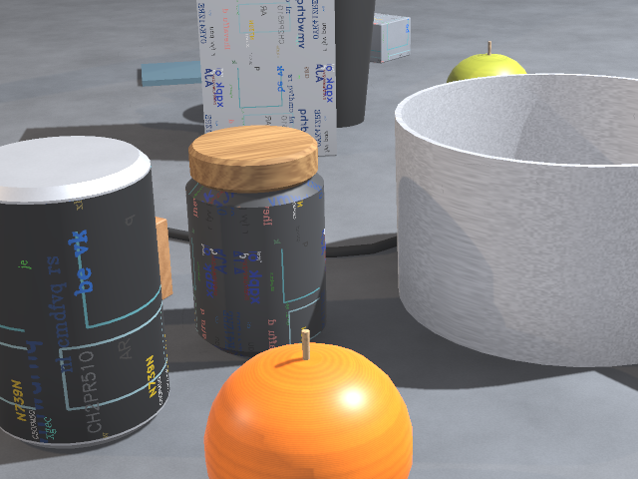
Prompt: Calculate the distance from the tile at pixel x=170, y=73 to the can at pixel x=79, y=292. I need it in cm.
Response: around 64.7 centimetres

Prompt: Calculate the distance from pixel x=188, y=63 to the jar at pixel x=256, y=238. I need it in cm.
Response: around 62.7 centimetres

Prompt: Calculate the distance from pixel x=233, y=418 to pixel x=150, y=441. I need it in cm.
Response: around 9.8 centimetres

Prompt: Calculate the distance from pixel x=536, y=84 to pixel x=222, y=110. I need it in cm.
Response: around 25.1 centimetres

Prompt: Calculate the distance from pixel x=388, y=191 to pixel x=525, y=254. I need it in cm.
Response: around 24.8 centimetres

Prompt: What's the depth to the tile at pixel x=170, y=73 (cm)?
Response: around 101.0 centimetres

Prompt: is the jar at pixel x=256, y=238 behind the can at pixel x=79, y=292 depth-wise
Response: yes

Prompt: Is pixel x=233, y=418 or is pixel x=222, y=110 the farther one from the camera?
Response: pixel x=222, y=110

